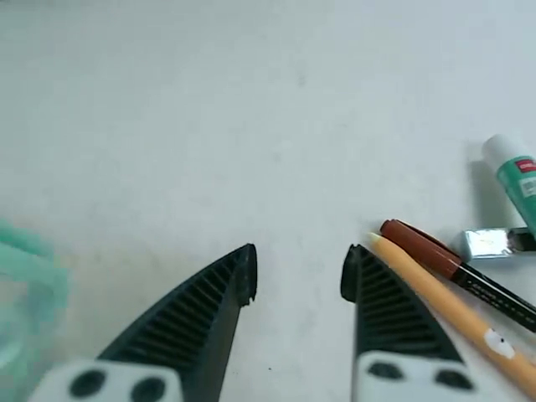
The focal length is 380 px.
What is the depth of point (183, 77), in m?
0.294
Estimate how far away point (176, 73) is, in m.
0.296
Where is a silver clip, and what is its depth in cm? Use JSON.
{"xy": [490, 244], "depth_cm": 18.6}
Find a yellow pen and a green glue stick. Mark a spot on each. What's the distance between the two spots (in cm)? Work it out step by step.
Yellow pen: at (443, 306), depth ~ 17.9 cm
Green glue stick: at (516, 177), depth ~ 18.5 cm
Difference across the image ~ 7.2 cm
Depth difference = 18.5 - 17.9 = 0.6 cm
Distance = sqrt(difference across the image**2 + depth difference**2) = sqrt(7.2**2 + 0.6**2) = 7.2 cm
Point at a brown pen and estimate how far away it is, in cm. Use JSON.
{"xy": [431, 250], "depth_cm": 18.8}
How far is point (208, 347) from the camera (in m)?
0.091
